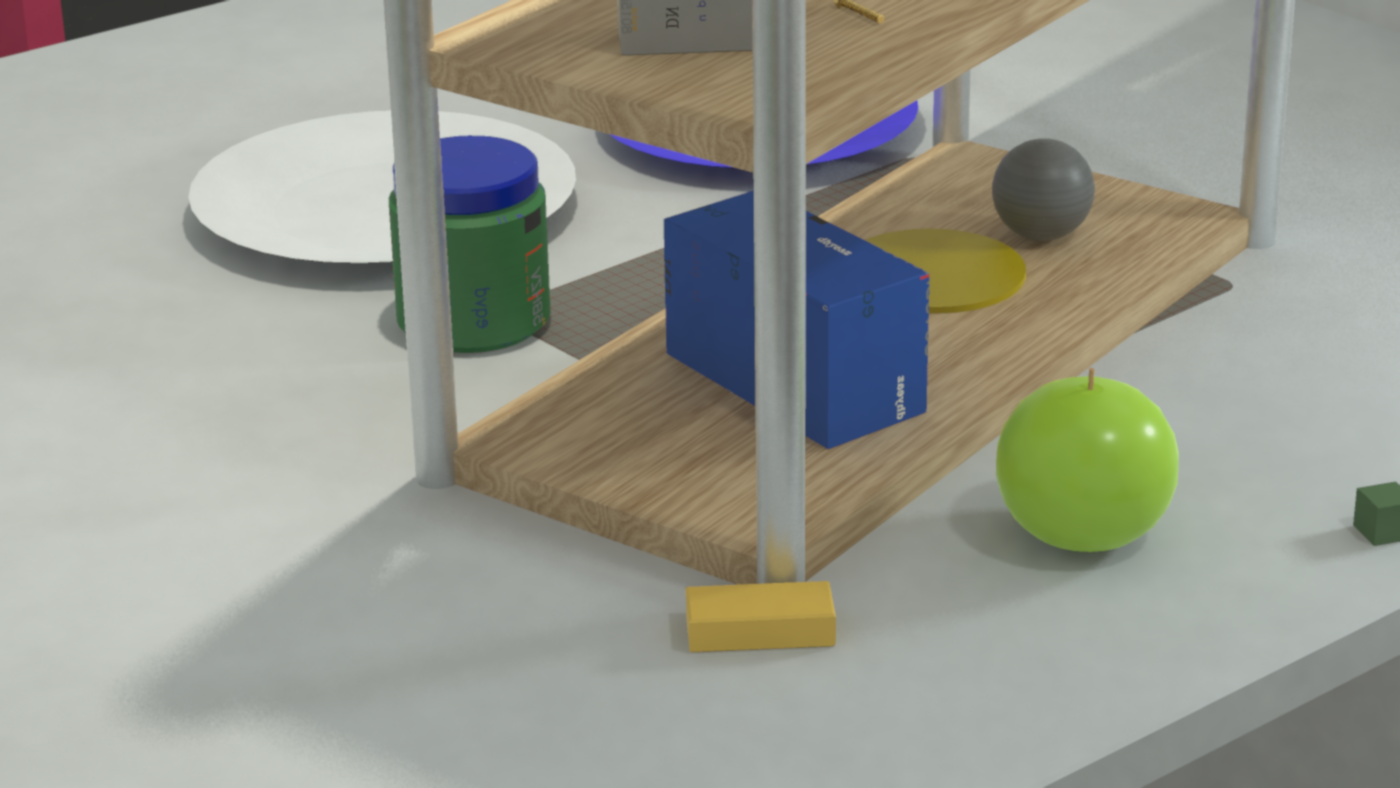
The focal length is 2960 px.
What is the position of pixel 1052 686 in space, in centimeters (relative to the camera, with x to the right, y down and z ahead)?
(15.2, 12.6, 127.8)

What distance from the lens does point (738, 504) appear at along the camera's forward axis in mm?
1389

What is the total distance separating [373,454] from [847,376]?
24.2 centimetres

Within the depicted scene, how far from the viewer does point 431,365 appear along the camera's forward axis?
1412mm

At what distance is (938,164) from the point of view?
1748 millimetres

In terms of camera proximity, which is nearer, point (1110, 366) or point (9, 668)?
point (9, 668)

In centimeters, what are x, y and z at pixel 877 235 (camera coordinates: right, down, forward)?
(9.9, -8.8, 164.9)

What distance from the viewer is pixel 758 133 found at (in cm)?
123.4

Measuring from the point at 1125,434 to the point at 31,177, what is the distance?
0.77 metres

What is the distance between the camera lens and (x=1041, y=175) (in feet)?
5.29

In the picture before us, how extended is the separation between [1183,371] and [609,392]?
30.2 cm

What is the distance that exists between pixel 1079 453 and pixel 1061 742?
15.3 cm

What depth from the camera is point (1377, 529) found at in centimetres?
137.6

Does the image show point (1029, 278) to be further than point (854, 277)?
Yes

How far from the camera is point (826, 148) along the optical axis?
1.27 m

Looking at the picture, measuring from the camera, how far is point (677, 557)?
137.5 cm

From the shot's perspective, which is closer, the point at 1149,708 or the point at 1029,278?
the point at 1149,708
